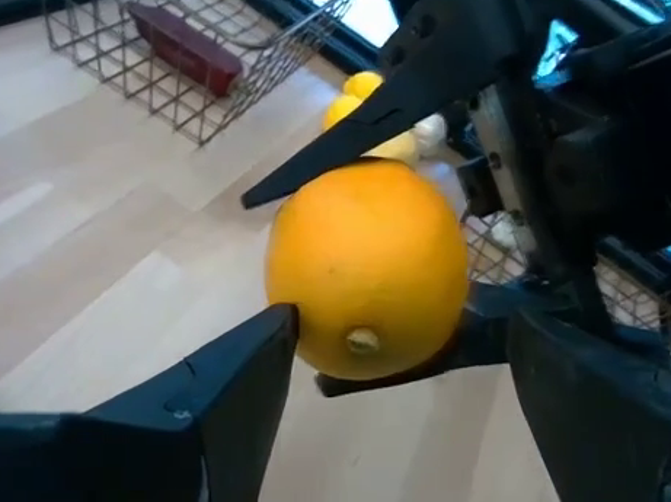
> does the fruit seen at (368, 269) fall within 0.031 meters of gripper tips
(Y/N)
Y
